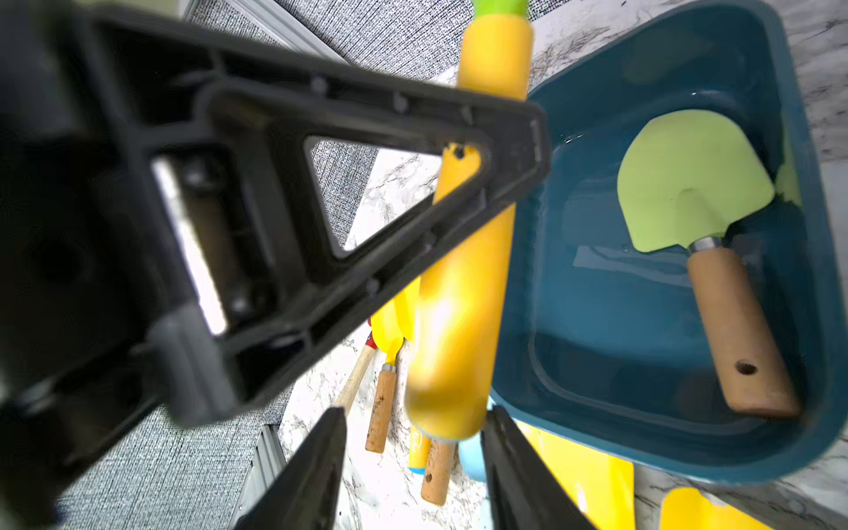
Q1. Range to the wooden handle @ (384, 398)?
[A] 7 inches
[B] 14 inches
A1. B

Q2. Horizontal alignment with the wooden handle @ (384, 398) requires moving which way, left or right?
[A] left
[B] right
A2. A

